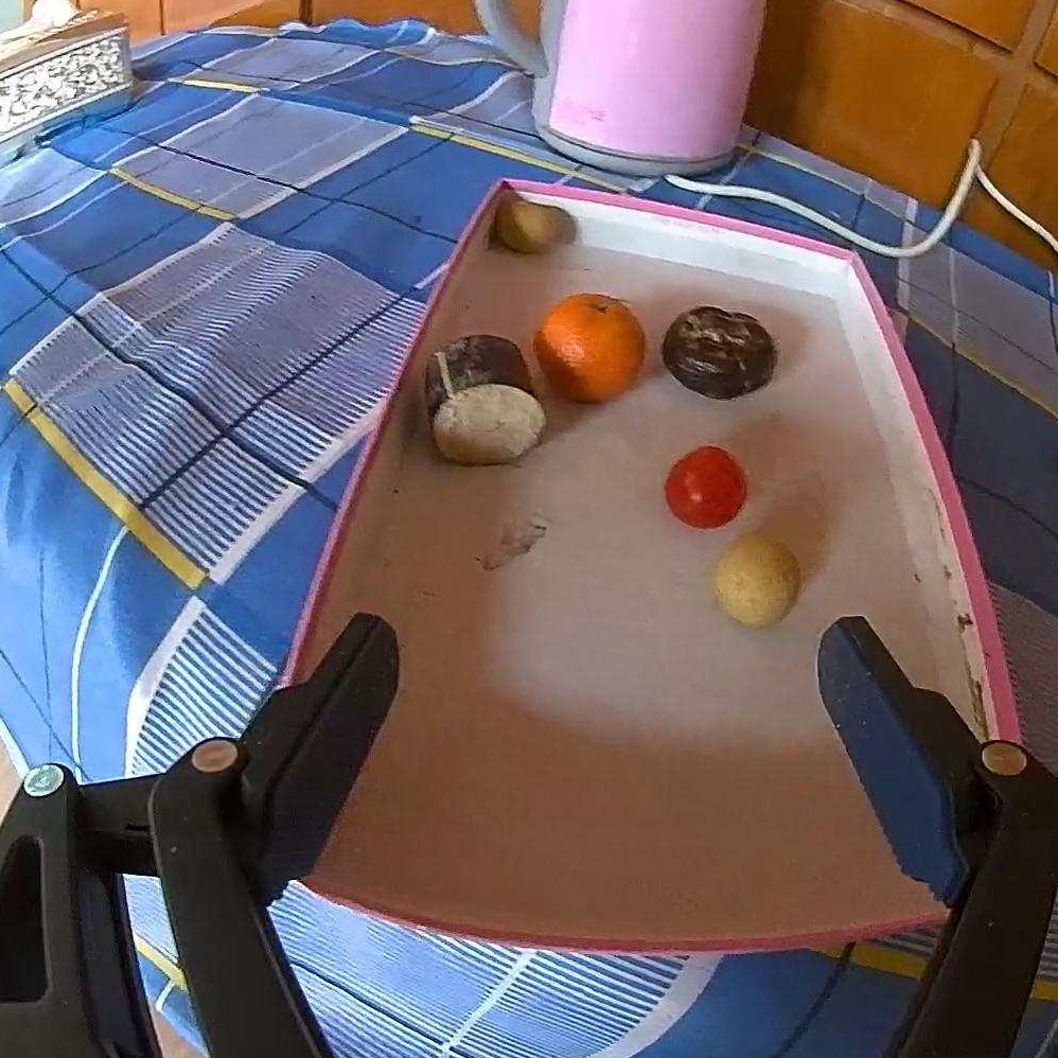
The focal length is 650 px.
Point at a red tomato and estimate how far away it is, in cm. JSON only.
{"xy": [708, 482], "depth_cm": 19.5}
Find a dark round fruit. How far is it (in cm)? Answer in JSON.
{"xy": [720, 353], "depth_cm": 23.9}
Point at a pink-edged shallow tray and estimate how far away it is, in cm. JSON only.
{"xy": [597, 764], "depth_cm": 15.1}
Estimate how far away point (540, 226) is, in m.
0.288
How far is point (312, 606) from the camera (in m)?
0.136
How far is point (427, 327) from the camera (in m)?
0.215
